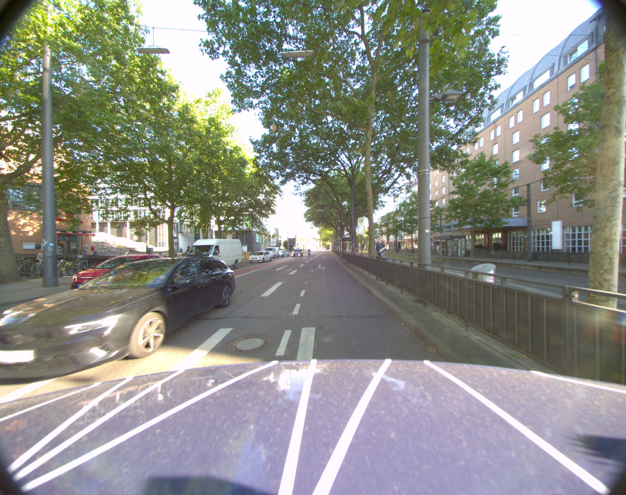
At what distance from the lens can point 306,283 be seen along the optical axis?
1044 centimetres

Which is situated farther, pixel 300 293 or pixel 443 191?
pixel 443 191

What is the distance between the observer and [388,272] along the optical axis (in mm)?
7446

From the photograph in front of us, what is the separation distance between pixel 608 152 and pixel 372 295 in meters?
5.44

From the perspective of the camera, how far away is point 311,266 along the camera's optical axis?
19409 mm

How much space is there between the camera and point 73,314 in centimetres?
297

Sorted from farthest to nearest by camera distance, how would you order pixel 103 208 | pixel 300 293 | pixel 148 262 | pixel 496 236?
pixel 496 236 > pixel 103 208 > pixel 148 262 > pixel 300 293

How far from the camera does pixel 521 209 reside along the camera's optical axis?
107 feet

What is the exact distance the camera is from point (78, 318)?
112 inches

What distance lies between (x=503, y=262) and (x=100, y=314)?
76.1ft

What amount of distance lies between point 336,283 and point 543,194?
35984mm

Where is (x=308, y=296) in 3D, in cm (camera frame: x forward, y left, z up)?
(765, 20, -162)

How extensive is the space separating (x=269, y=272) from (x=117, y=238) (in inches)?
2531

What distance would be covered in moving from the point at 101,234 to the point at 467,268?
81.1 m

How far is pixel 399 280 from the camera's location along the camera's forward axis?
21.1 ft

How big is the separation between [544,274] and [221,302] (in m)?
17.2

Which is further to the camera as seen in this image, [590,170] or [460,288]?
[590,170]

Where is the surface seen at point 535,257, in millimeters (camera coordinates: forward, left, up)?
(17408, -17547, -550)

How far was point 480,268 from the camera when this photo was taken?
16702 mm

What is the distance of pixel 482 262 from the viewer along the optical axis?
18.7m

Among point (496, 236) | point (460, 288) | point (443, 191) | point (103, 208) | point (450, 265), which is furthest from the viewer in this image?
point (443, 191)

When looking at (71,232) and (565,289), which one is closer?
(565,289)

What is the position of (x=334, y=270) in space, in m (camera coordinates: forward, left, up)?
(15.69, -1.42, -1.49)
